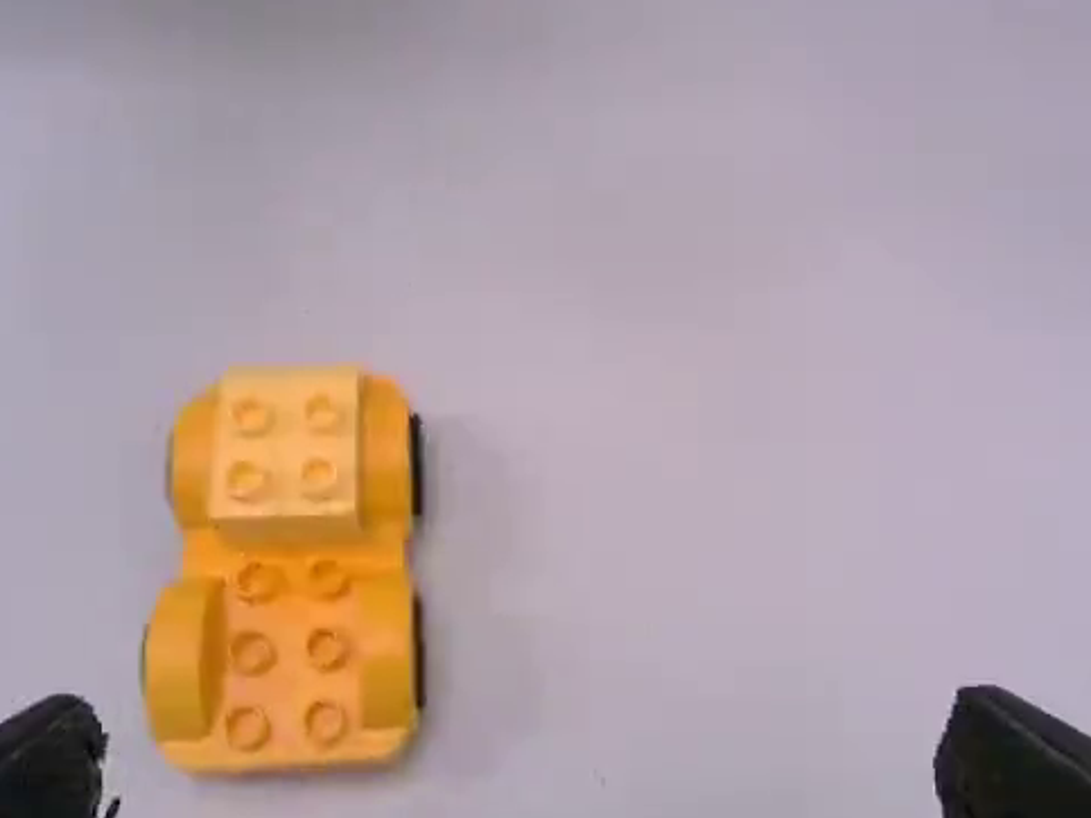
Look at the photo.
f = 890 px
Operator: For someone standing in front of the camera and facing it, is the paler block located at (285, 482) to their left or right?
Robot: right
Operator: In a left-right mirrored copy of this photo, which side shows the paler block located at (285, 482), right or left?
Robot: right
